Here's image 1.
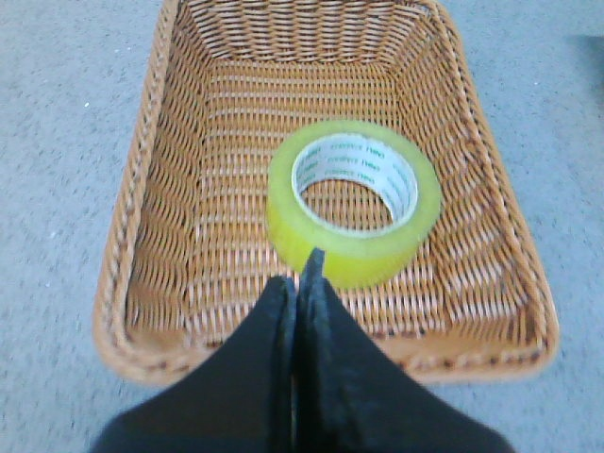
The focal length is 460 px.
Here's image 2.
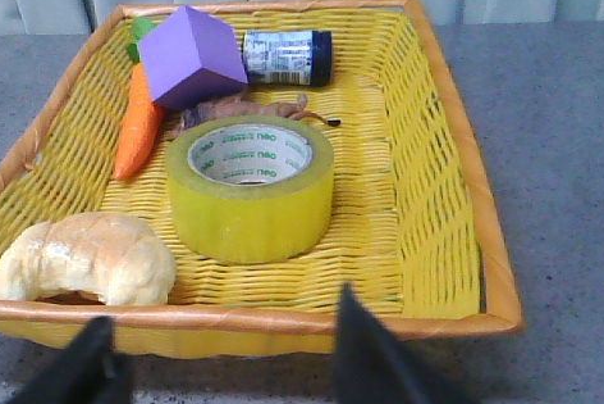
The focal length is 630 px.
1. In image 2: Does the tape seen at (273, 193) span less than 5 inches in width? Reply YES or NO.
YES
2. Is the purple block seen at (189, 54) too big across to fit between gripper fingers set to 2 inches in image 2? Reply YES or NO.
YES
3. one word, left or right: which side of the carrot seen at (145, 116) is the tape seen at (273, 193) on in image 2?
right
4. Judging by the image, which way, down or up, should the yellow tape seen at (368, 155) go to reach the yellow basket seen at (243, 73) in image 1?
up
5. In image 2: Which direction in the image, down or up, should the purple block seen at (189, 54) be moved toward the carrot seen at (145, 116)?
down
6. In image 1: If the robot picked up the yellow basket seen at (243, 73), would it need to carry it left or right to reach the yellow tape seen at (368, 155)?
right
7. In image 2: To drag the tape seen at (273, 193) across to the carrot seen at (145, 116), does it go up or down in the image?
up
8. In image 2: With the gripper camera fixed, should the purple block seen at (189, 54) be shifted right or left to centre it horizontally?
right
